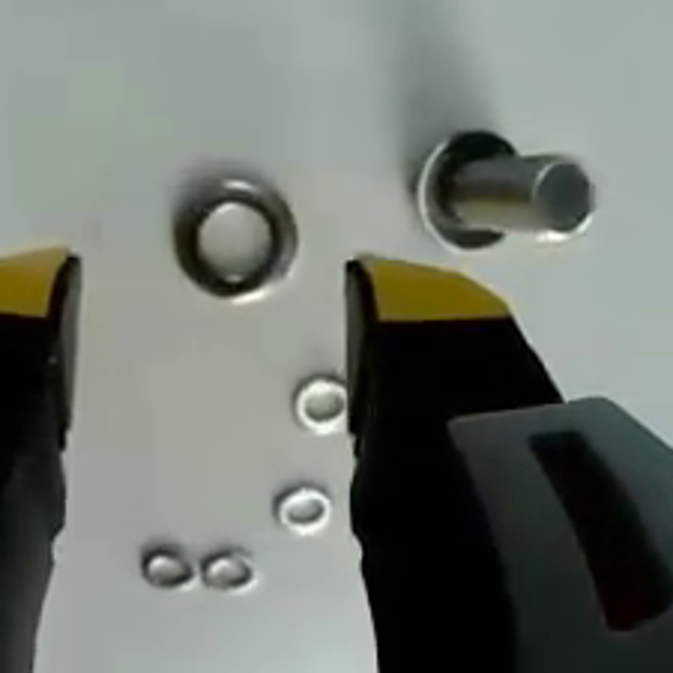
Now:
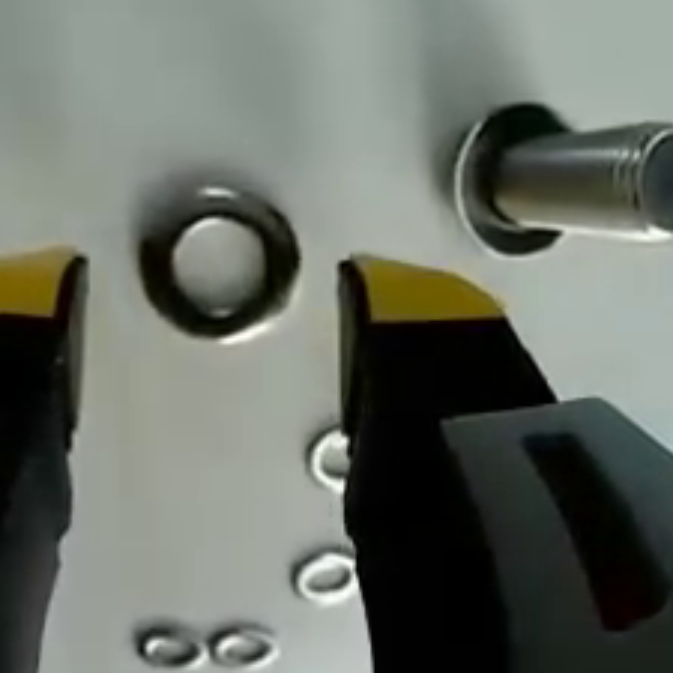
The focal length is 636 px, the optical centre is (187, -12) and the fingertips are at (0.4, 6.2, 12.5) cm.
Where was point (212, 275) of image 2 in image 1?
[229, 248]
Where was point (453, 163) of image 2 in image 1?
[418, 174]
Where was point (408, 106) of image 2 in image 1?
[389, 127]
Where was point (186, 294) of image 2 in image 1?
[208, 262]
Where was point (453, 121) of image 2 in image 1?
[422, 140]
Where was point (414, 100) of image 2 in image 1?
[394, 122]
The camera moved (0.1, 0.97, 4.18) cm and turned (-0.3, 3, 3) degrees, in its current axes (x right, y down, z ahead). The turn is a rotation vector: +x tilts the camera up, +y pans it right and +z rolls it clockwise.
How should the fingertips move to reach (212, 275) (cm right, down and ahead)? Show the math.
In image 1: (229, 248)
Lens distortion: significant, but it mostly cancels in the depth
Without the rotation = (229, 248) rotated by (0.3, -3, -3) degrees = (209, 242)
Parallax in y = 242 - 275 = -33 px
Pixels from centre = 242 - (-12) = 254 px
Depth = (focal length × move down - pixels from centre × move ahead) / parallax = (636 × 0.97 - 254 × 4.18) / (-33) = (616.92 - 1061.72) / (-33) = -444.8 / (-33) = 13.5 cm
Right of the camera ≈ 0.6 cm
Down from the camera ≈ 6.5 cm
Offset = (right, down, depth) - fingertips = (0.6, 6.5, 13.5) - (0.4, 6.2, 12.5) = (0.2, 0.3, 1.0) cm
Would closing now pinch that exact spot? maybe
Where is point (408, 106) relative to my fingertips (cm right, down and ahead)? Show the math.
In image 1: (389, 127)
Lens distortion: significant, but it mostly cancels in the depth
Without the rotation = (389, 127) rotated by (0.3, -3, -3) degrees = (359, 112)
Parallax in x = 359 - 408 = -49 px
Pixels from centre = 359 - 187 = 172 px
Depth = (focal length × move right - pixels from centre × move ahead) / parallax = (636 × 0.1 - 172 × 4.18) / (-49) = (63.6 - 718.96) / (-49) = -655.36 / (-49) = 13.4 cm
Right of the camera ≈ 4.9 cm
Down from the camera ≈ 2.6 cm
Offset = (right, down, depth) - fingertips = (4.9, 2.6, 13.4) - (0.4, 6.2, 12.5) = (4.5, -3.6, 0.9) cm
Would closing now pinch that exact spot? no
